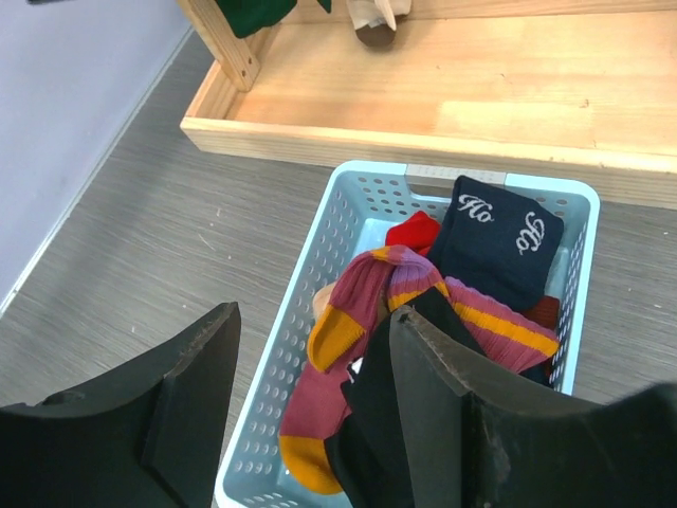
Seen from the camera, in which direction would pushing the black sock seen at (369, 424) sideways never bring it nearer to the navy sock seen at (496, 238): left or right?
Left

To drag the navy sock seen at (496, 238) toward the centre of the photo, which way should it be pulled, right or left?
Left

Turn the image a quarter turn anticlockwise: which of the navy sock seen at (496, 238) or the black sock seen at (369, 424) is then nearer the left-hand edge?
The navy sock

